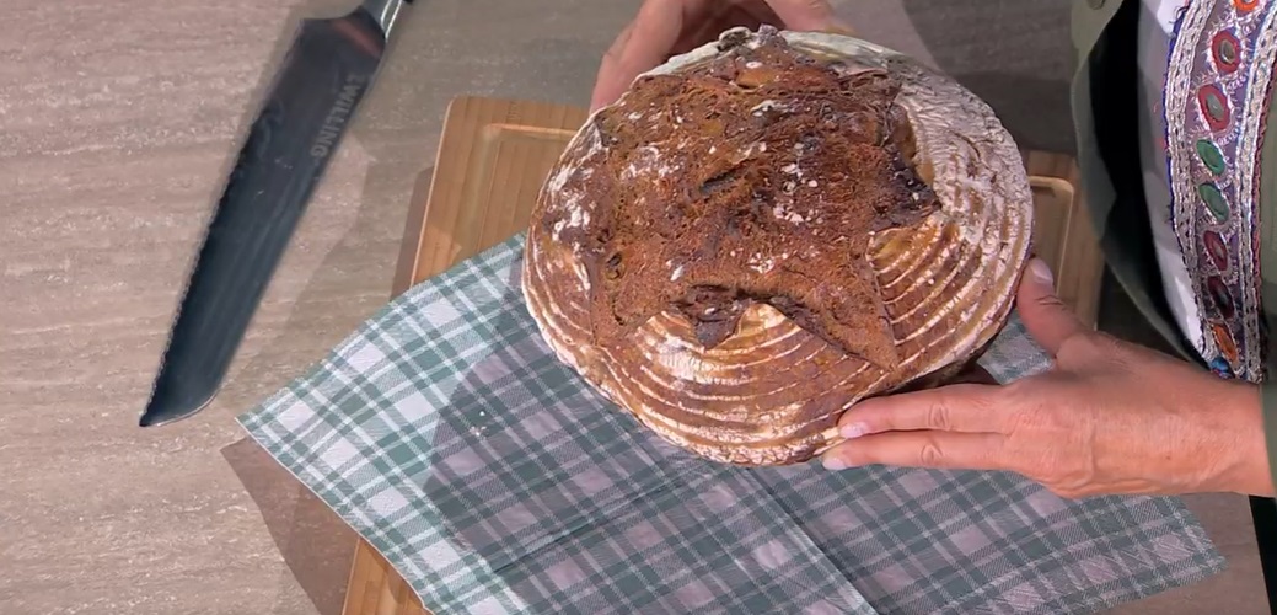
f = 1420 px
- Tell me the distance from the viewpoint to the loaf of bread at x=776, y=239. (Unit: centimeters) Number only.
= 61.5
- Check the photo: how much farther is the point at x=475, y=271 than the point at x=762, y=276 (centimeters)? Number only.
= 24.6
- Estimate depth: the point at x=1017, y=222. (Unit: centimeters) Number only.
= 65.4
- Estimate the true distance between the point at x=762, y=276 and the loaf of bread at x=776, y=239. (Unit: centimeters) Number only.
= 1.7
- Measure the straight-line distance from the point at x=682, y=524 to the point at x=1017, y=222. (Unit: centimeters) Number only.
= 28.2
